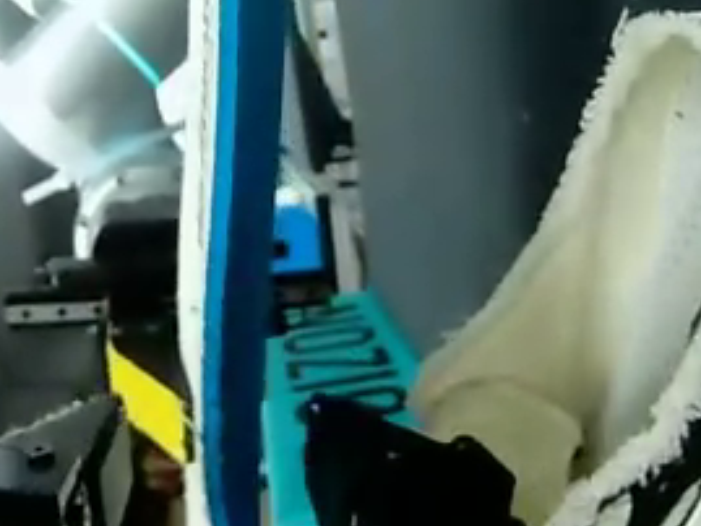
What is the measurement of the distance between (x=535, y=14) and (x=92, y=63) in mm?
258

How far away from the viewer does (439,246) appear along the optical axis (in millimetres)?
440

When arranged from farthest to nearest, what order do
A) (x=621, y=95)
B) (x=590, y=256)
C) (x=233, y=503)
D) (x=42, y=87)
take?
(x=42, y=87), (x=590, y=256), (x=621, y=95), (x=233, y=503)

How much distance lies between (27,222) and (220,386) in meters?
4.596

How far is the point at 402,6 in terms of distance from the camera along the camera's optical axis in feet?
1.353

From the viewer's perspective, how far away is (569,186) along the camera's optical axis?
0.148 meters

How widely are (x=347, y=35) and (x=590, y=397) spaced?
53.8cm

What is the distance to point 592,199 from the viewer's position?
0.150 metres

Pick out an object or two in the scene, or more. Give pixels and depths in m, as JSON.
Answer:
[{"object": "shoe", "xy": [671, 324], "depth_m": 0.165}, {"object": "edge-on insole", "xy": [233, 167], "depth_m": 0.069}]

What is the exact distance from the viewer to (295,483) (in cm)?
38.2

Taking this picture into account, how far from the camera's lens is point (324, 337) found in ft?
2.011

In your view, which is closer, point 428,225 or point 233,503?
point 233,503

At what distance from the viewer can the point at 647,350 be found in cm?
17.5

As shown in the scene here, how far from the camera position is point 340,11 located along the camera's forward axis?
0.629 metres

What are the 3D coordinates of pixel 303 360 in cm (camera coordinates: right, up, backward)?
(-4.6, -10.2, -56.7)

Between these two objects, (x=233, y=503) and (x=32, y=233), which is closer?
(x=233, y=503)

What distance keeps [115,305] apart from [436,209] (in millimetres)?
290

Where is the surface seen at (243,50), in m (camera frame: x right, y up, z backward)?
(-0.013, 0.027, -0.065)
